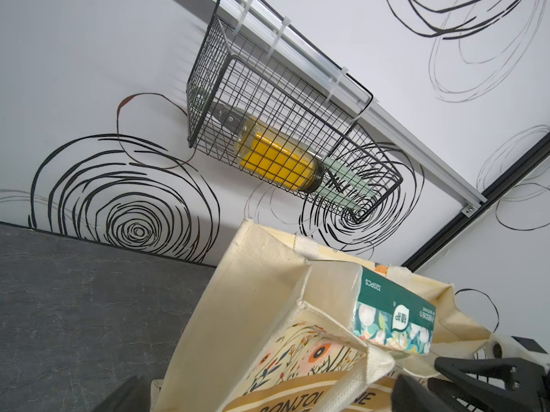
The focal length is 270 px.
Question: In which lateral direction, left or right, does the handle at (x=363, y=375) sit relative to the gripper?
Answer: right

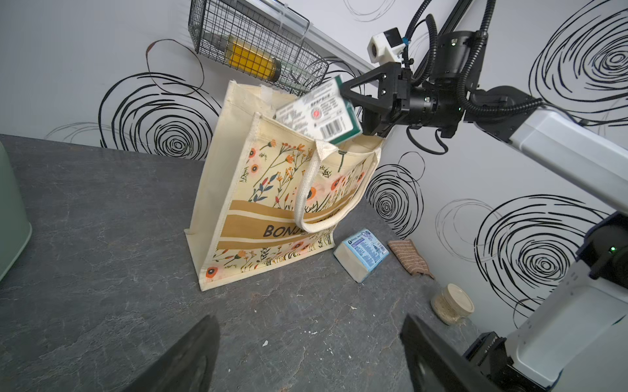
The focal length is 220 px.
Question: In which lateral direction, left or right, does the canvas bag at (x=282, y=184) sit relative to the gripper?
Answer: left

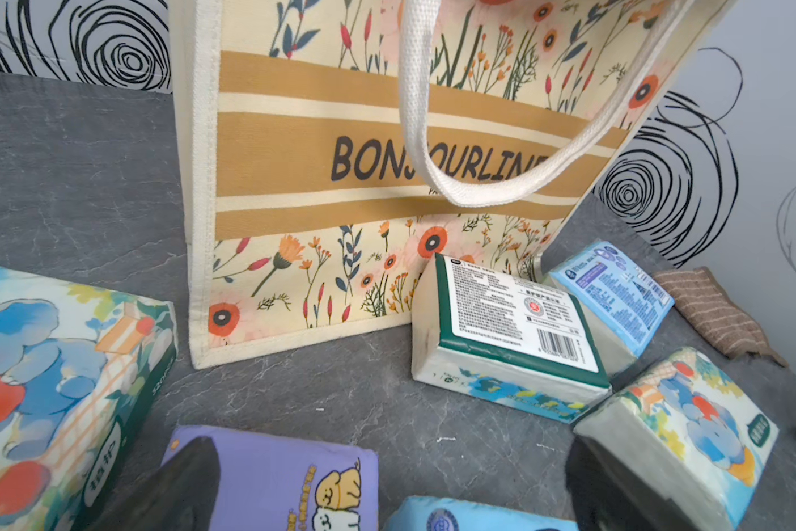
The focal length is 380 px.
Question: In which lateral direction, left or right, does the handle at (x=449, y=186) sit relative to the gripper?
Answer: right

